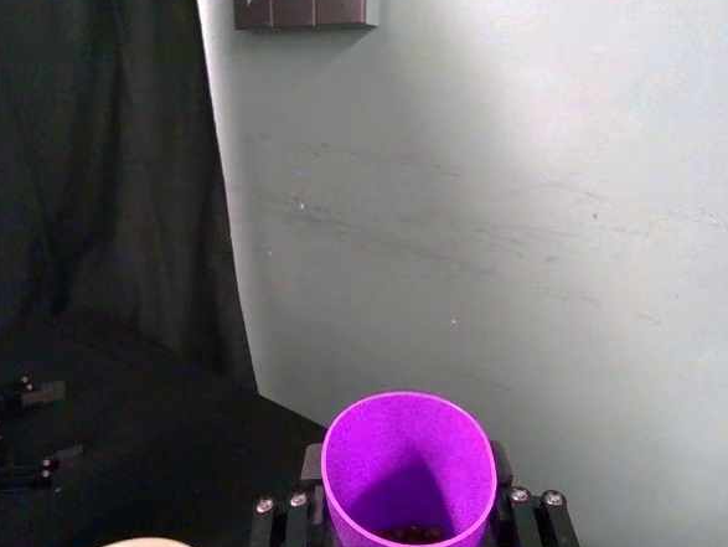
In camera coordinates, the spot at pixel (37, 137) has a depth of 29.9 inches.
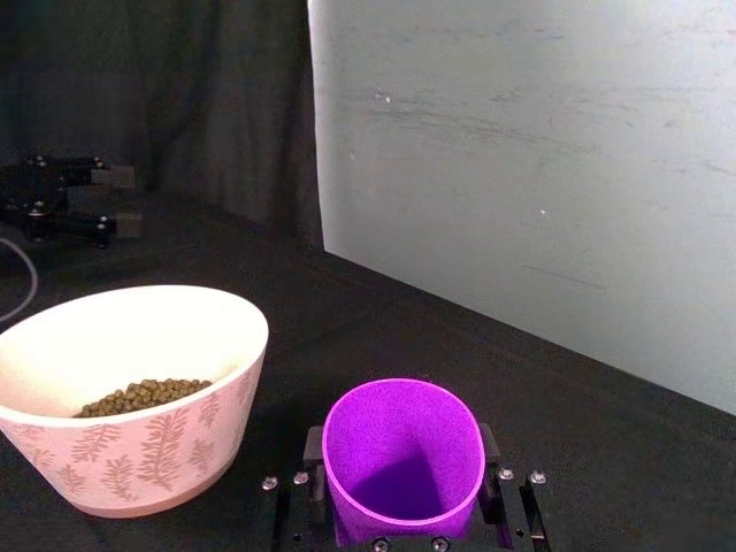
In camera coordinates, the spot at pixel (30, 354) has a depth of 9.3 inches.
